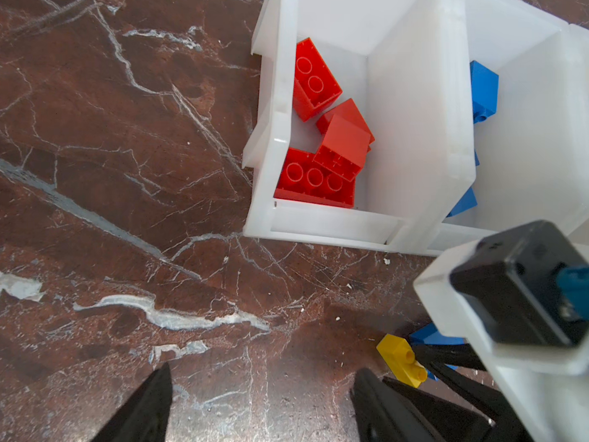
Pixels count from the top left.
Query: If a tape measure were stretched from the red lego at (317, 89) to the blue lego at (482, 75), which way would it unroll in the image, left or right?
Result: Right
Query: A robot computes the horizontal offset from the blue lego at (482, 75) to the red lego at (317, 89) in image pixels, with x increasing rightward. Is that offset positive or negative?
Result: Negative
